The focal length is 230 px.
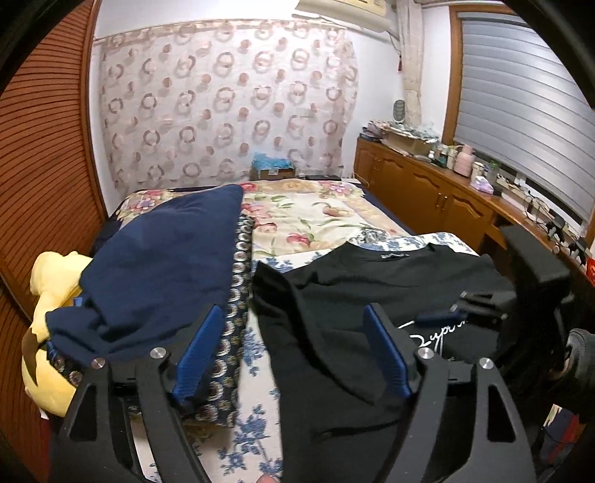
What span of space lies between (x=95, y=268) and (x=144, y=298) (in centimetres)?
6.1

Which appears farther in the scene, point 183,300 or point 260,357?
point 260,357

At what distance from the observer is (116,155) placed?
1.431 m

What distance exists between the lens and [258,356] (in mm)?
222

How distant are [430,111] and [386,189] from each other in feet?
2.929

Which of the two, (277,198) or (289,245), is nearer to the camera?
(289,245)

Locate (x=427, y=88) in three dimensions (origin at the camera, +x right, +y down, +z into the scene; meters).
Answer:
(1.224, -1.461, 1.412)

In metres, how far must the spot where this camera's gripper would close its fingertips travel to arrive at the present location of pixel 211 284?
0.092

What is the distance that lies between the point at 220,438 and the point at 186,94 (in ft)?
6.632

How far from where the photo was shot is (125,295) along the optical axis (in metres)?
0.152

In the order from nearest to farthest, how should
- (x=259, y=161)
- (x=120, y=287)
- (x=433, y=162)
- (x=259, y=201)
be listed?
(x=120, y=287) → (x=259, y=201) → (x=433, y=162) → (x=259, y=161)

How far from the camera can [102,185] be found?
1513 millimetres

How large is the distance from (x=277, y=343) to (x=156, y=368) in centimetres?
17.7

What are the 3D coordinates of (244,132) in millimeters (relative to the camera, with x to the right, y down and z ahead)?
(-401, -985, 1719)

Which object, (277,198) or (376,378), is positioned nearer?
(376,378)

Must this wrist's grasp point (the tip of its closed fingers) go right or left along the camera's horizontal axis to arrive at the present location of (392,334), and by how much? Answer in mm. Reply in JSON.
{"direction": "right", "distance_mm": 43}

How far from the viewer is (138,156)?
59.67 inches

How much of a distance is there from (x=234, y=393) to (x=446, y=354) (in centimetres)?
24.7

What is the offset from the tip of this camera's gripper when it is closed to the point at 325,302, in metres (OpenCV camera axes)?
(0.041, 0.030, 0.147)

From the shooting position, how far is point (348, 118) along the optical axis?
1846 mm

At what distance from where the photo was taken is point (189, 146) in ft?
5.347

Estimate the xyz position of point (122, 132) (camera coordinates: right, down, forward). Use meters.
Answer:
(-1.417, -0.990, 1.345)

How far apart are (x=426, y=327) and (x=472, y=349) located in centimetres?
8.3

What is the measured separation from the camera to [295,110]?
171.1 cm

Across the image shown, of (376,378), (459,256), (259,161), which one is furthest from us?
(259,161)

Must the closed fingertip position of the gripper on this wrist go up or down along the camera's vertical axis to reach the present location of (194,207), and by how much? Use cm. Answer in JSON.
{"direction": "up", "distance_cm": 8.4}

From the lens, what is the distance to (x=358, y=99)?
1.779 metres
